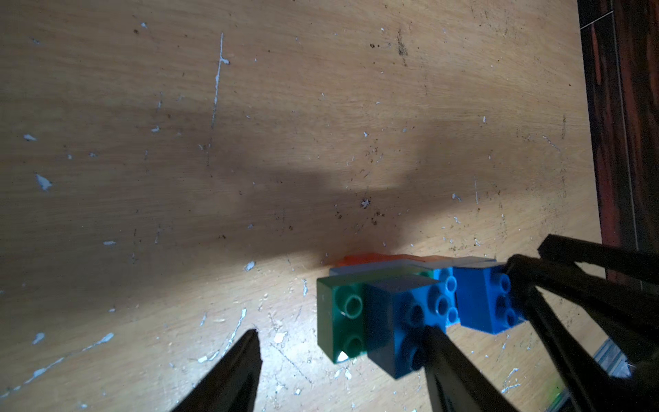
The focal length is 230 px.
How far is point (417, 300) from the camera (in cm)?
8.5
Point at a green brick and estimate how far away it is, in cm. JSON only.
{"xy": [342, 322], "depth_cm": 8.8}
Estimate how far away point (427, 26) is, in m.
0.246
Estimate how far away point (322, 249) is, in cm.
18.0
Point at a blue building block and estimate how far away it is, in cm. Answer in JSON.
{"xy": [408, 302], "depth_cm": 8.3}
